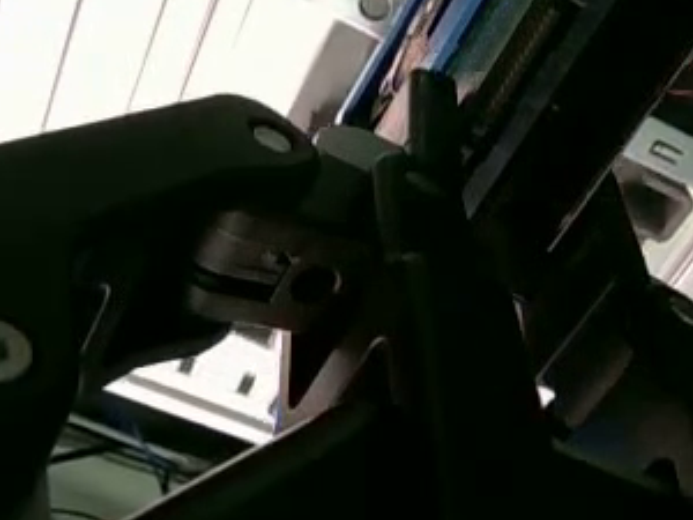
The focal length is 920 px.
Seen from the camera, the surface at [266, 167] lies at a depth of 10.5 centimetres.
In camera coordinates, the surface at [273, 213] has a depth of 10.6 centimetres.
The surface at [273, 213] and the surface at [534, 28] are 5.4 centimetres apart.
The actual distance between the surface at [366, 47] and the surface at [564, 396] is close to 36.2 centimetres.
Of the surface at [564, 396] and the surface at [689, 375], the more distant from the viewpoint is the surface at [564, 396].
In this image, the depth of the surface at [534, 28] is roughly 13.3 centimetres.
In this photo, of the surface at [366, 47] and the surface at [659, 403], the more distant one is the surface at [366, 47].
The surface at [659, 403] and the surface at [266, 167] are 5.2 centimetres apart.
